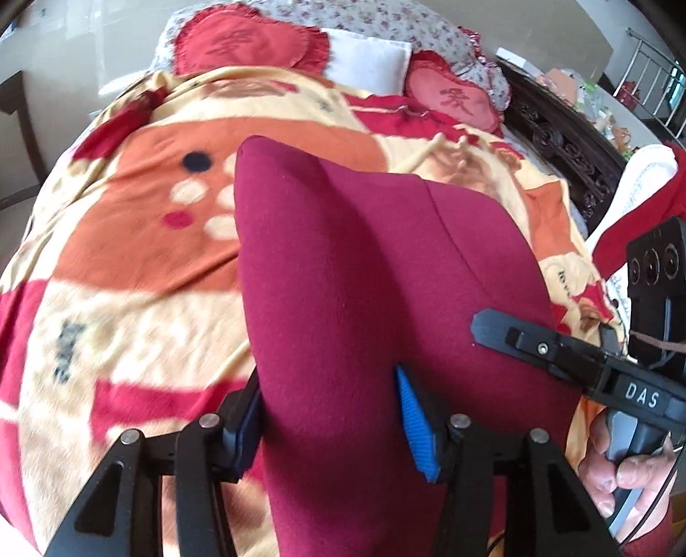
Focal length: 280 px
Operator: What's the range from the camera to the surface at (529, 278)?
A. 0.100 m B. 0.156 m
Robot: B. 0.156 m
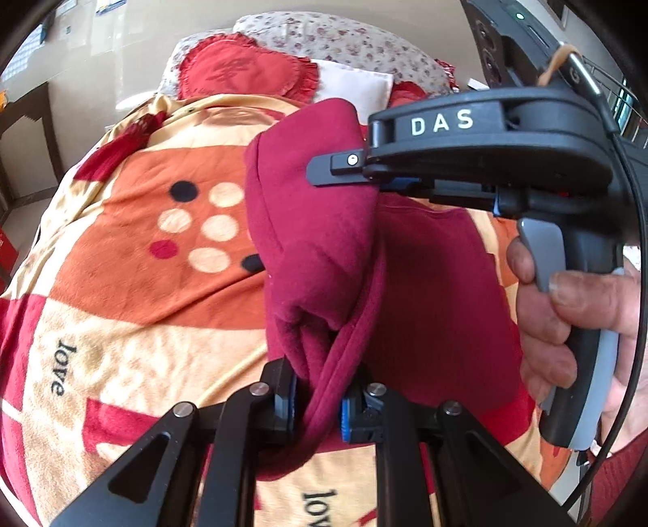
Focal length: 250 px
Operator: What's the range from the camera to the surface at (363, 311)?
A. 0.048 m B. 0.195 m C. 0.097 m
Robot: C. 0.097 m
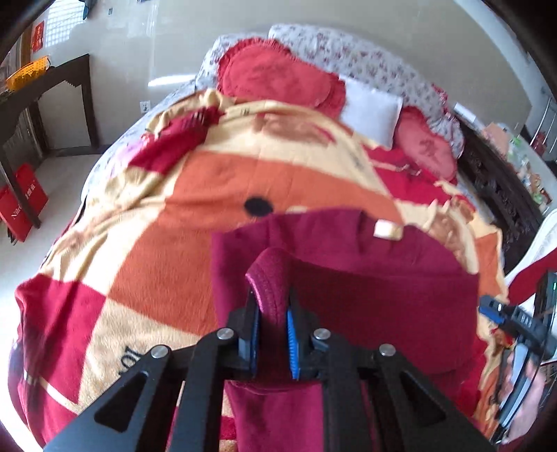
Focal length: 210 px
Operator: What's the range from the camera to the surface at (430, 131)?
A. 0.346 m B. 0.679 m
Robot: B. 0.679 m
